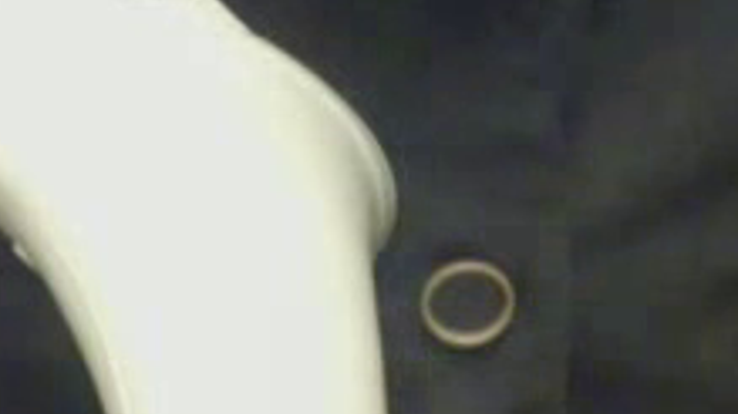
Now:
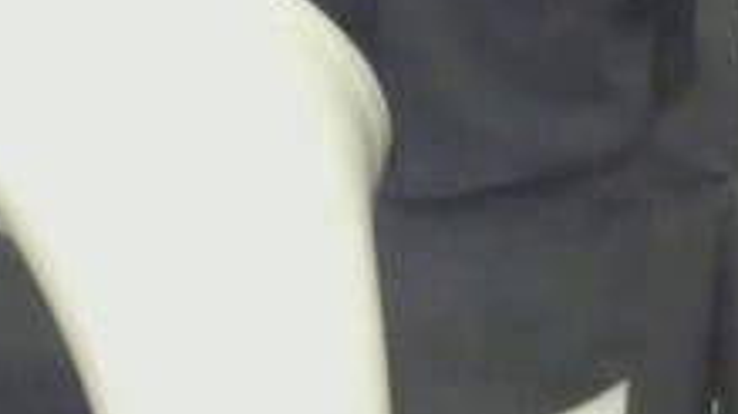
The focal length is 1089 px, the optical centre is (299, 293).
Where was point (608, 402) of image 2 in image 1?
out of view
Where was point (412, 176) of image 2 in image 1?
out of view
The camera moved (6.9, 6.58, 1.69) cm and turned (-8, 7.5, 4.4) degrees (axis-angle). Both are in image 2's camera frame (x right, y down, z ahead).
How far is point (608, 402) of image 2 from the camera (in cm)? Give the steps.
Same point in image 1: out of view, so can't triangulate
Depth by eye: about 36.2 cm
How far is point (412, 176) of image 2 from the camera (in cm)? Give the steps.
Same point in image 1: out of view, so can't triangulate
Depth by eye: about 29.3 cm
